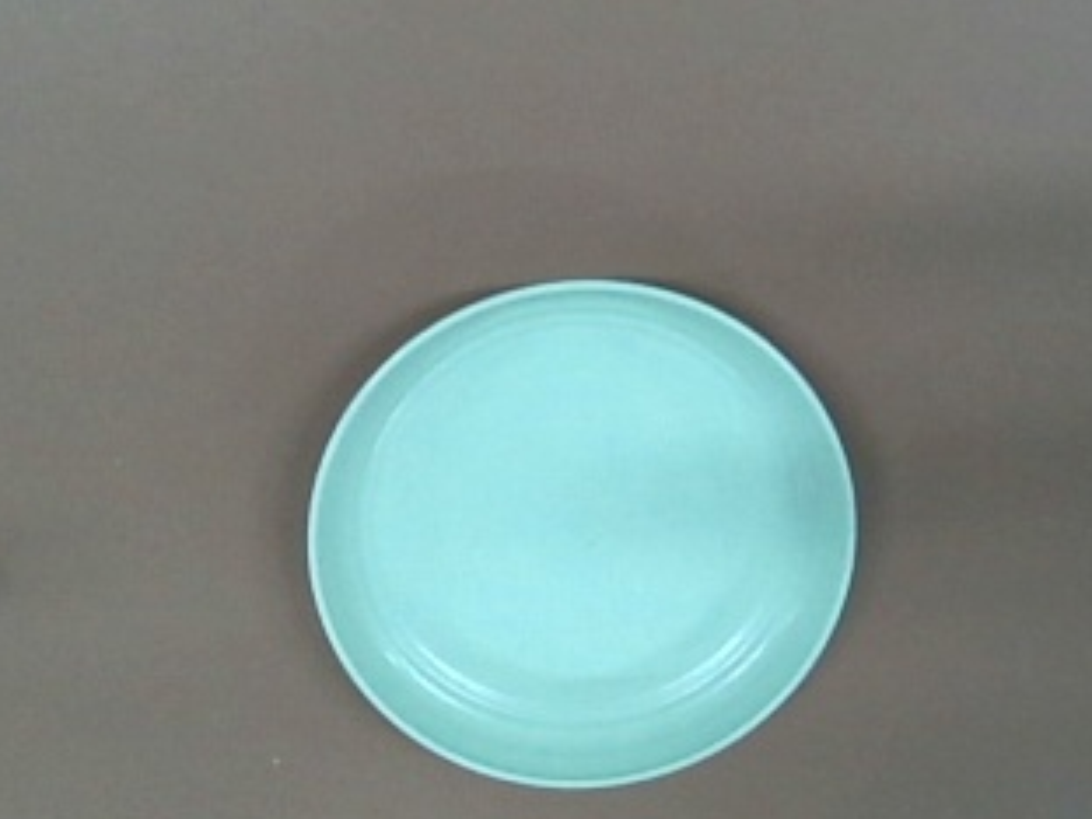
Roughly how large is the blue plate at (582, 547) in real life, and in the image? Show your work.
Physical size ≈ 19.9 cm
Edges: (309, 533), (855, 533)
Size in the image = 855 − 309 = 546 px
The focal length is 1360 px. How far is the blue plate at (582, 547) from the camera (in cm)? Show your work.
Depth = focal length × physical size / size in the image = 1360 × 19.9 / 546 = 49.6 cm
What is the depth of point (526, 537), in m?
0.51
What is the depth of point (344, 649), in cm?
50.0
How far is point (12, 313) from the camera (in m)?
0.48
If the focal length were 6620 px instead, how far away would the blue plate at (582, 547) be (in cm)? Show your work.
Depth = focal length × physical size / size in the image = 6620 × 19.9 / 546 = 241.3 cm
